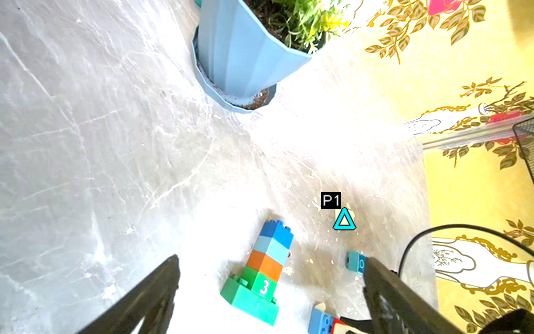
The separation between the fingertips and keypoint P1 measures 11.6 inches.
